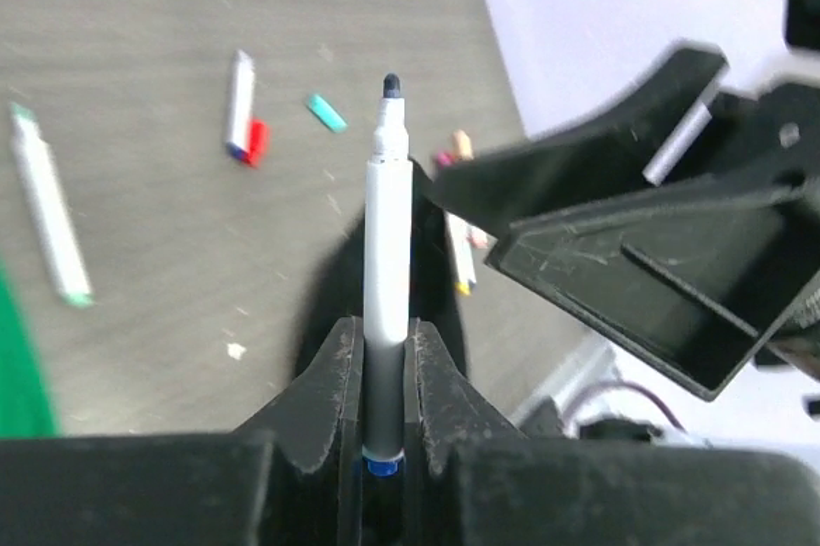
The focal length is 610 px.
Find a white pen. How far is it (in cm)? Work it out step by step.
Location: (34, 157)
Edge pixels: (18, 105), (78, 306)
Size in the image = √((78 − 18)² + (306 − 105)²) = 210 px
Physical size ≈ 11.4 cm
Distance from the camera = focal length × physical size / size in the image = 610 × 11.4 / 210 = 33.1 cm
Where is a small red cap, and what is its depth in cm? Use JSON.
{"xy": [257, 136], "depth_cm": 43.8}
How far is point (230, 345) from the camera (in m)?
0.401
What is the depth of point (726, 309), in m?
0.175
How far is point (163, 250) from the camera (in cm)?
37.7
